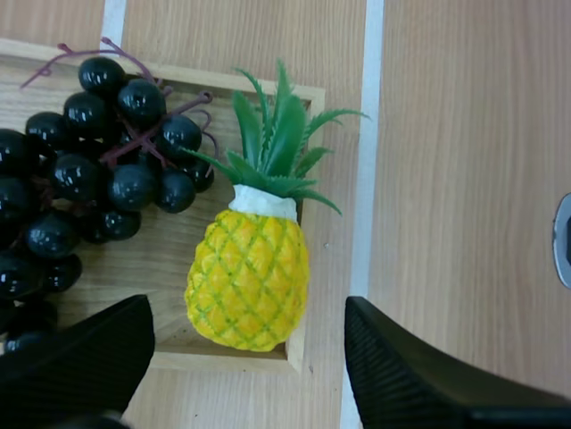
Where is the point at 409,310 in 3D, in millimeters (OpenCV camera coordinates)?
(78, 59, 219)

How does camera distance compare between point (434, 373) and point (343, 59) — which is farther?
point (343, 59)

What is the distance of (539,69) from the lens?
241mm

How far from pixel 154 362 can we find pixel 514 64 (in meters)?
0.296

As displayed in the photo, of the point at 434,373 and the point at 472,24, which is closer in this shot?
the point at 434,373

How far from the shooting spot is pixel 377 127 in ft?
0.733

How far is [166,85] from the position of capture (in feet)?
0.627

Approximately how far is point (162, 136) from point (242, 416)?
6.44 inches

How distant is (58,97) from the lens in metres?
0.192

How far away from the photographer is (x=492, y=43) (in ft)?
0.778

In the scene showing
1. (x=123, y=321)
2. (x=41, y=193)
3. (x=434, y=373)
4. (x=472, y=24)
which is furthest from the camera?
(x=472, y=24)

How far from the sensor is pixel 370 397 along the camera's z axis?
89mm

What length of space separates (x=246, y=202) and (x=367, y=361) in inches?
3.42

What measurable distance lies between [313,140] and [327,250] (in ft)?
0.222

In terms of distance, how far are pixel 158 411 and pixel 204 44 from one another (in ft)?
0.724

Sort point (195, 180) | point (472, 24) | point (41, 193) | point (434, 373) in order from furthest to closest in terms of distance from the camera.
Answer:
point (472, 24) → point (195, 180) → point (41, 193) → point (434, 373)

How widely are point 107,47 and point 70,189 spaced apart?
10.9 centimetres

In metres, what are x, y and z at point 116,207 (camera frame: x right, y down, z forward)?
(-0.079, -0.005, 0.159)

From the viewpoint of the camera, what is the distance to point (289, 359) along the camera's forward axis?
0.184 meters

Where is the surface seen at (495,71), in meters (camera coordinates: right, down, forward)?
(0.144, -0.101, 0.236)

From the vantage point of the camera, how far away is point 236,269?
143mm

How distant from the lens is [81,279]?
18.8 centimetres

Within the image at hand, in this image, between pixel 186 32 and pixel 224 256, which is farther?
pixel 186 32
